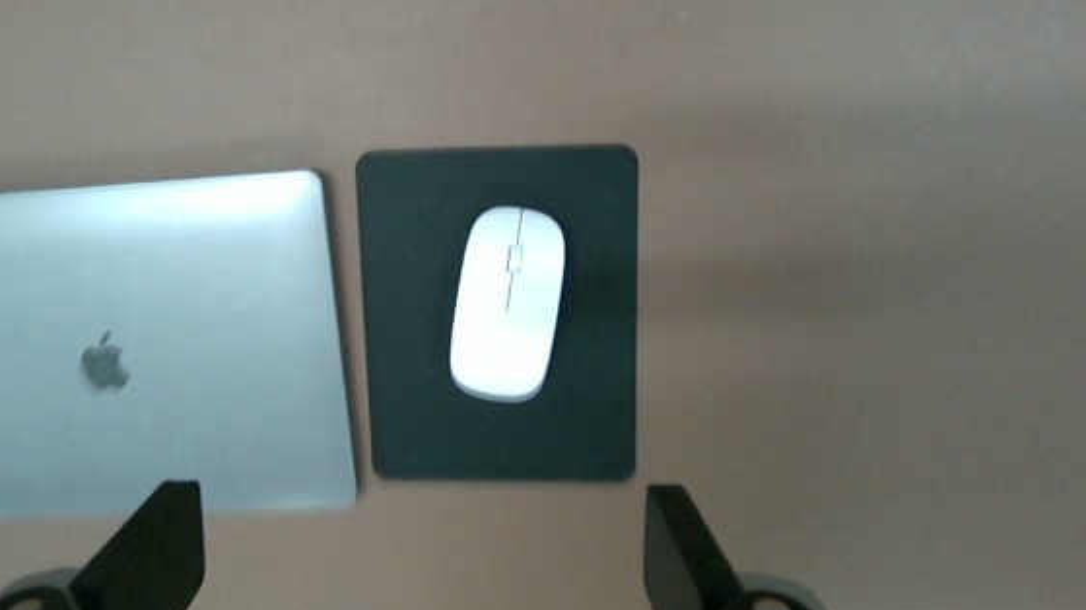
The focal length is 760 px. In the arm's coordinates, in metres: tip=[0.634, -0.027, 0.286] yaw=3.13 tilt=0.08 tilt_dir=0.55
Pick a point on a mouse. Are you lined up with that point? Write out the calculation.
Mouse: at (508, 304)
Where the gripper would land: (486, 283)
Error right in the picture ≈ 0.013 m
Error up in the picture ≈ -0.012 m
Picture right, in the arm's axes = (cos(yaw), sin(yaw)) = (cos(3.13), sin(3.13)) = (-1.000, 0.012)
Picture up, in the arm's axes = (-sin(yaw), cos(yaw)) = (-0.012, -1.000)
Move = error right * picture right + error up * picture up = 0.013 * (-1.000, 0.012) + (-0.012) * (-0.012, -1.000) = (-0.013, 0.012) m
Target = tip + move = (0.634, -0.027) + (-0.013, 0.012) = (0.621, -0.015) m
Length of the move = sqrt((-0.013)^2 + 0.012^2) = 0.018 m
Lined up (within 0.02 m)? 0.018 < 0.02, so yes
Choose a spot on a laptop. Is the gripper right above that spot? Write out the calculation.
Laptop: at (105, 340)
Where the gripper would land: (486, 283)
Error right in the picture ≈ -0.236 m
Error up in the picture ≈ -0.037 m
Picture right, in the arm's axes = (cos(yaw), sin(yaw)) = (cos(3.13), sin(3.13)) = (-1.000, 0.012)
Picture up, in the arm's axes = (-sin(yaw), cos(yaw)) = (-0.012, -1.000)
Move = error right * picture right + error up * picture up = -0.236 * (-1.000, 0.012) + (-0.037) * (-0.012, -1.000) = (0.236, 0.034) m
Target = tip + move = (0.634, -0.027) + (0.236, 0.034) = (0.870, 0.007) m
Length of the move = sqrt(0.236^2 + 0.034^2) = 0.238 m
Lined up (within 0.02 m)? 0.238 >= 0.02, so no
